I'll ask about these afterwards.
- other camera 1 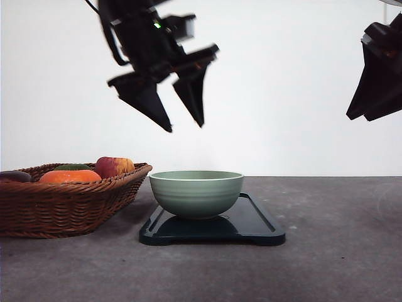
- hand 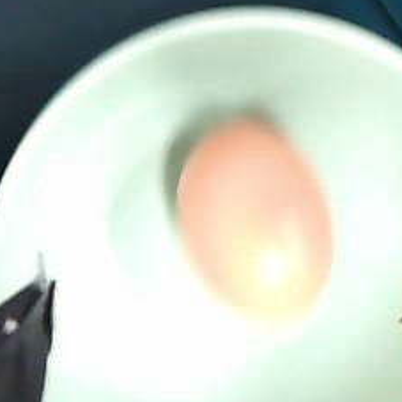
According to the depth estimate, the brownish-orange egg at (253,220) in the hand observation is 239 mm from the camera.
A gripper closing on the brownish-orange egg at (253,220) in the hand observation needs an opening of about 45 mm.
